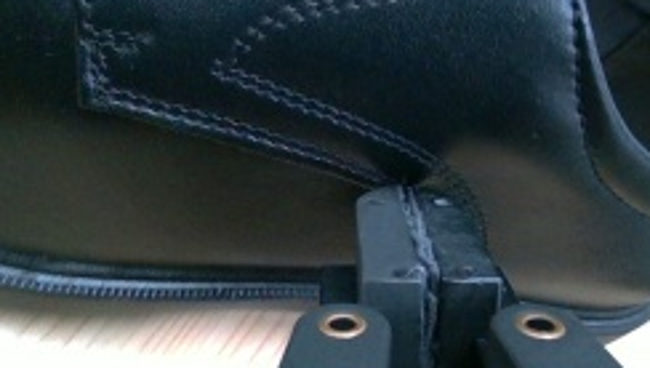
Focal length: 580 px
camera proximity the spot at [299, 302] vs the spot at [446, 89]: spot at [446, 89]
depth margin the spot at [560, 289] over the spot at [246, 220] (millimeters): 34
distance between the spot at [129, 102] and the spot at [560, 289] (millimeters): 122
